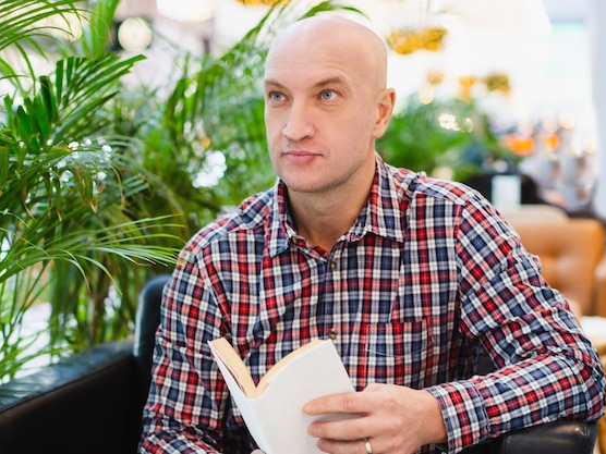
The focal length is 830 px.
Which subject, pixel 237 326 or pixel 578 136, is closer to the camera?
pixel 237 326

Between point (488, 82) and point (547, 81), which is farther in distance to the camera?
point (547, 81)

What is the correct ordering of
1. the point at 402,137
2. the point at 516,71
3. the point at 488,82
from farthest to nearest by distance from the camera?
the point at 516,71 → the point at 488,82 → the point at 402,137

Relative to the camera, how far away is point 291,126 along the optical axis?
1.41m

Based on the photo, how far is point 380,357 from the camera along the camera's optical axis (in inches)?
58.0

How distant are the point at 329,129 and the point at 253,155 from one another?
1.05m

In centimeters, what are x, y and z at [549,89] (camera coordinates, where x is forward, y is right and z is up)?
(1462, 433, 241)

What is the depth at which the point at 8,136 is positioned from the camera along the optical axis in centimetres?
134

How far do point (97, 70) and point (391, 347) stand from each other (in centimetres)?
70

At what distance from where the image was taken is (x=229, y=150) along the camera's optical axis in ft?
7.89

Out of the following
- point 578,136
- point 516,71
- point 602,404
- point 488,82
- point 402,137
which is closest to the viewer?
point 602,404

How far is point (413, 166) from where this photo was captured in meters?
4.78

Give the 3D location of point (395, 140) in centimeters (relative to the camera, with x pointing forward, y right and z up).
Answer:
(435, 48, 45)

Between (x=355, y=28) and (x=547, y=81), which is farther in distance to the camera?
(x=547, y=81)

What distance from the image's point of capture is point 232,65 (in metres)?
2.11

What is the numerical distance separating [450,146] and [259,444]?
409 centimetres

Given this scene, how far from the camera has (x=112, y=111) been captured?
2009 mm

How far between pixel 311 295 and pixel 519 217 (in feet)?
10.3

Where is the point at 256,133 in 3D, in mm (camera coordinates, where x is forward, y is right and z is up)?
(2395, -133, 269)

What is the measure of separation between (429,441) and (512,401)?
0.48 ft

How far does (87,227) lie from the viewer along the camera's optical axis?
1799mm

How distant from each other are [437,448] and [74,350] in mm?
1027

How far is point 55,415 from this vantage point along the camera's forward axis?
4.75ft
